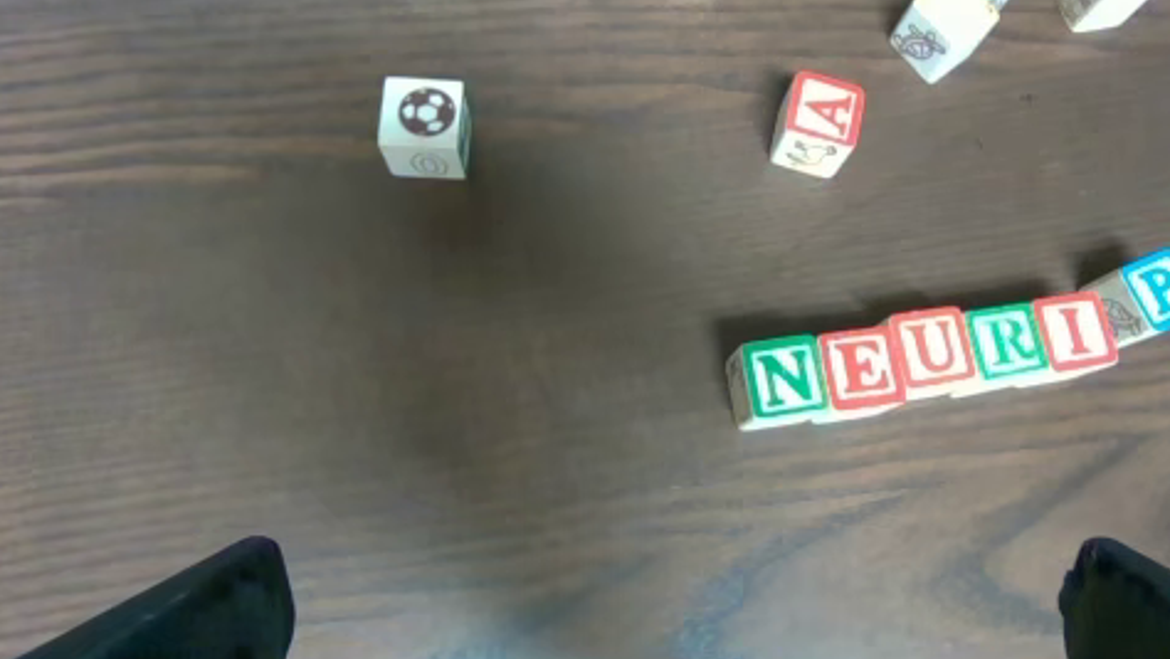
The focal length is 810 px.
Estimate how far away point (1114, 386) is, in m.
0.344
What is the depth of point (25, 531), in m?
0.278
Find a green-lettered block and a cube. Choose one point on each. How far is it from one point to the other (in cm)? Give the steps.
Green-lettered block: at (776, 366), depth ≈ 29.7 cm
Cube: at (425, 114), depth ≈ 30.8 cm
Difference across the image ≈ 16.4 cm
Depth difference = 30.8 - 29.7 = 1.1 cm
Straight-line distance = √(difference across the image² + depth difference²) = √(16.4² + 1.1²) = 16.4 cm
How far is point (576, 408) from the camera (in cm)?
31.3
